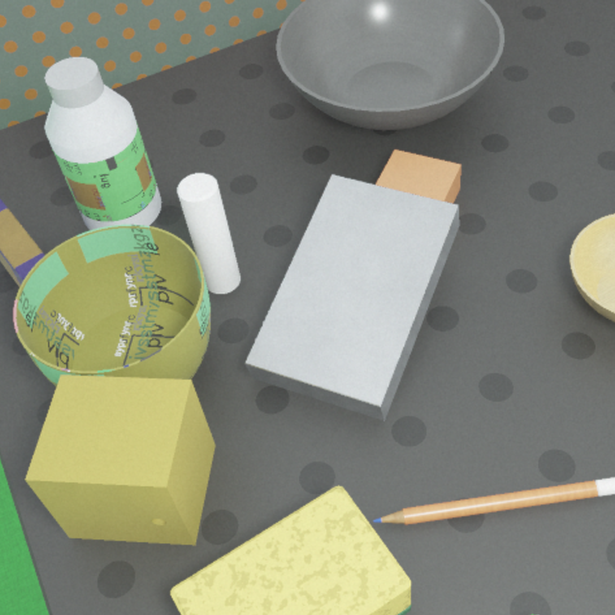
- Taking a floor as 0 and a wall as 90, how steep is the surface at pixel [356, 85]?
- 0°
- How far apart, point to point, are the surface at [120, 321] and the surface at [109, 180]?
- 9 cm
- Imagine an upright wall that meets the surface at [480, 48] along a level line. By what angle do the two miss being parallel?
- 34°
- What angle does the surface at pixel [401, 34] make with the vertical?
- 47°
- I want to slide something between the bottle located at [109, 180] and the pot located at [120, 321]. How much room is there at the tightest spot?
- 5 cm
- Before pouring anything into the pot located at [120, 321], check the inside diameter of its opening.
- 10 cm
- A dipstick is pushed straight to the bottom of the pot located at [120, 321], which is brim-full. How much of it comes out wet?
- 6 cm
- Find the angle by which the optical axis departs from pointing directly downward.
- 39°
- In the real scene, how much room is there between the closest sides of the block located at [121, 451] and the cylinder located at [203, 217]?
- 10 cm
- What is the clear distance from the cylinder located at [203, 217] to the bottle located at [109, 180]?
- 6 cm
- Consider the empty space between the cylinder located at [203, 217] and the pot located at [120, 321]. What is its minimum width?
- 1 cm
